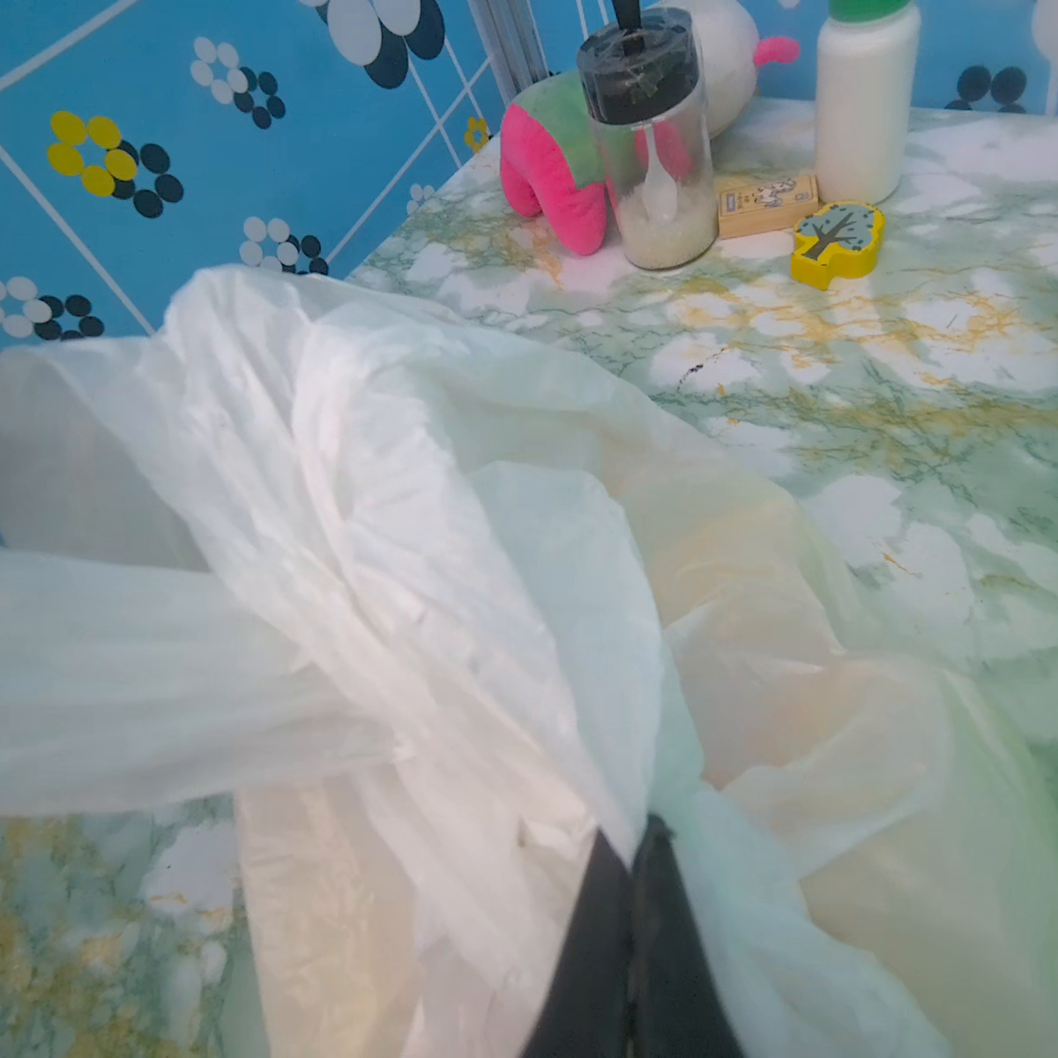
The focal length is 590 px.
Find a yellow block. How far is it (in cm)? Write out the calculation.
Location: (836, 236)
Opposite edges: (795, 238), (878, 251)
Apparent span = sqrt((878 - 795)^2 + (251 - 238)^2) = 84 px
Actual span ≈ 4.6 cm
Depth = focal length * actual span / apparent span = 590 * 4.6 / 84 = 32.3 cm
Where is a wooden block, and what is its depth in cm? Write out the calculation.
Location: (754, 207)
Opposite edges: (718, 215), (818, 196)
Apparent span = sqrt((818 - 718)^2 + (215 - 196)^2) = 102 px
Actual span ≈ 5.9 cm
Depth = focal length * actual span / apparent span = 590 * 5.9 / 102 = 34.1 cm
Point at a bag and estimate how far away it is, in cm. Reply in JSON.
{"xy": [219, 450], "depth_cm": 10.9}
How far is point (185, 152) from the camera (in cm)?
43.5
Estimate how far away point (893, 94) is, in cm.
31.2
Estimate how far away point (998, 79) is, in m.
0.397
